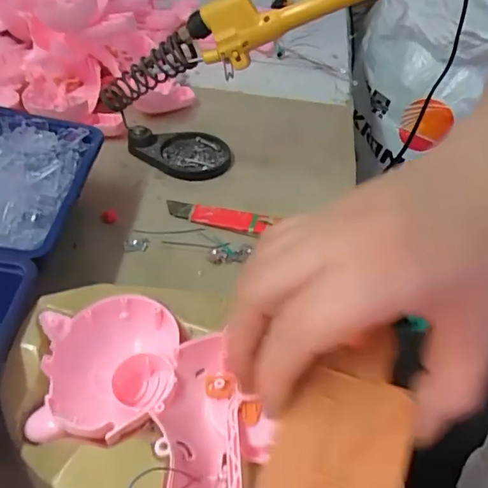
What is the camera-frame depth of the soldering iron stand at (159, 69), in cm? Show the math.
Edge pixels: (142, 57), (210, 179)
Actual size across the line of sight ≈ 12.2 cm
Size in the image = √((210 - 142)² + (179 - 57)²) = 140 px
Focal length ≈ 460 px
Depth = focal length · actual size / size in the image = 460 · 12.2 / 140 = 40.1 cm
